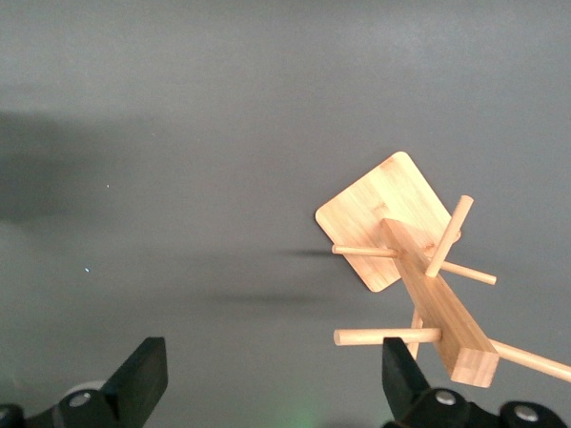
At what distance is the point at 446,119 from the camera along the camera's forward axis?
20.18 inches

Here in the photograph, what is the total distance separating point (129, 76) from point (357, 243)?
416 mm

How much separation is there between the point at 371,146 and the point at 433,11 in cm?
19.1

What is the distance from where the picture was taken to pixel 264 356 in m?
0.618

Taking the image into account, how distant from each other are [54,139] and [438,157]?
57.8 cm

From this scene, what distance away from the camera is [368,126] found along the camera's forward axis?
52.4 cm

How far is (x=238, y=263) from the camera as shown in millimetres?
587

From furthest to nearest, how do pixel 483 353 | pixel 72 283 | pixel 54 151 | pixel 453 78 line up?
pixel 72 283 → pixel 54 151 → pixel 453 78 → pixel 483 353

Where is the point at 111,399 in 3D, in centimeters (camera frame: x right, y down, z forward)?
(-5.4, 5.7, 11.2)

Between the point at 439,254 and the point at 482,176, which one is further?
the point at 482,176

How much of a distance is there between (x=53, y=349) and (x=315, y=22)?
69.3 centimetres

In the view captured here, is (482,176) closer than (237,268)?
Yes

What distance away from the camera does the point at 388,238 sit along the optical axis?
479 millimetres

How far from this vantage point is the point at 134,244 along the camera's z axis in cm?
59.7

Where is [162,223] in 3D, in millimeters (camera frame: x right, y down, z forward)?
(-194, 15, 585)

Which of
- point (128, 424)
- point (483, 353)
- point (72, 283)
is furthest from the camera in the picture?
point (72, 283)

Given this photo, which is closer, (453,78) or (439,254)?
(439,254)

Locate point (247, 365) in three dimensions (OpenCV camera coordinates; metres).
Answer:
(-0.065, 0.259, 0.625)

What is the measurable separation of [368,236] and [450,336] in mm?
309

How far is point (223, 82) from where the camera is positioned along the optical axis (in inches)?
20.88

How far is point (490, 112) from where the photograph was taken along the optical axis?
0.505 meters

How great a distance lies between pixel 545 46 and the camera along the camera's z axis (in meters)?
0.482

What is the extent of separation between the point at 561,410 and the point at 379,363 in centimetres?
30.9
